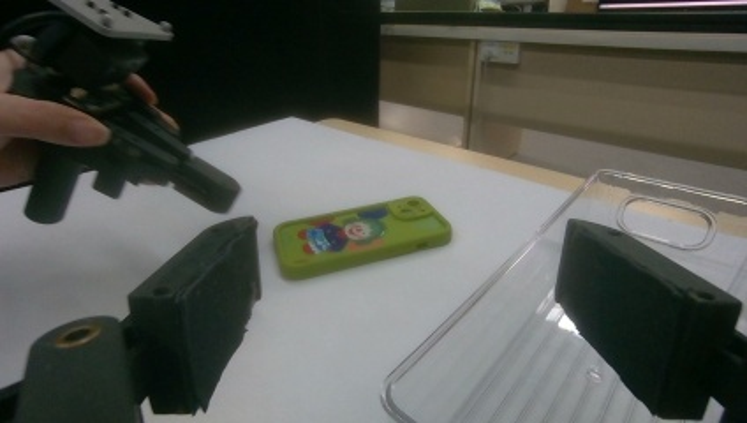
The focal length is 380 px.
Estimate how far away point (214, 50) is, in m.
1.130
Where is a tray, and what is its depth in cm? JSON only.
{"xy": [504, 365], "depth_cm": 22.5}
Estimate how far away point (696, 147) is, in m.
1.332
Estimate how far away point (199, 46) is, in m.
1.079
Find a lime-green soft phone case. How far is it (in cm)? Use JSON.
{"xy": [328, 242], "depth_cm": 32.7}
